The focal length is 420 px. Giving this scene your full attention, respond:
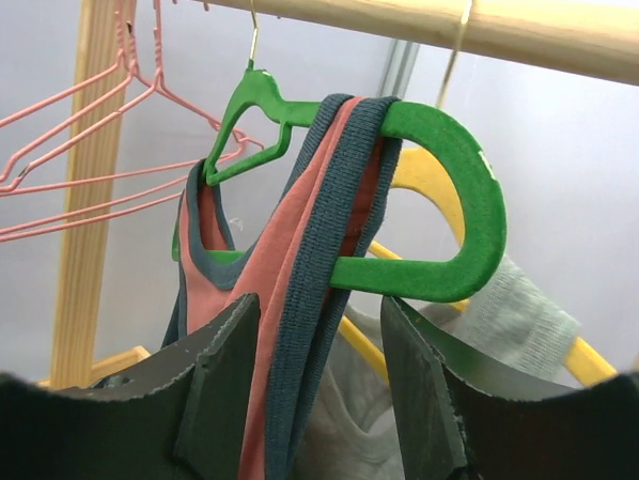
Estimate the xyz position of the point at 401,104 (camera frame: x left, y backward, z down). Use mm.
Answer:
(-27, -137, -44)

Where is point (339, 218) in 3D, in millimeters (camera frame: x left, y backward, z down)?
(-7, -154, -8)

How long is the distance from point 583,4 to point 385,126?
0.112m

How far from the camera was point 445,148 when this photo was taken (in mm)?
123

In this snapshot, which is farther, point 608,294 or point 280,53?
point 280,53

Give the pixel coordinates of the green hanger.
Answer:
[485,202]

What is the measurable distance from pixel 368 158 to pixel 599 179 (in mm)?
278

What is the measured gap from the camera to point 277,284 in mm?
163

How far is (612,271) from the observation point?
1.035 feet

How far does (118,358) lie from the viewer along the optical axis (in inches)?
24.90

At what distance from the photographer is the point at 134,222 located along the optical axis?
61.0 centimetres

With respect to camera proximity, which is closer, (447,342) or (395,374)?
(447,342)

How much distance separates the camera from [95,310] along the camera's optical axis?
0.543 metres

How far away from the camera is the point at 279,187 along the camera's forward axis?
0.669 metres

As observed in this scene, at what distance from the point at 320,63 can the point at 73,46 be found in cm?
30.8

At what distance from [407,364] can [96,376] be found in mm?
627

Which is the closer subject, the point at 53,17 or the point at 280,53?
the point at 53,17

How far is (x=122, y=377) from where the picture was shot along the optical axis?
7.7cm

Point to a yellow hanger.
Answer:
(578, 360)
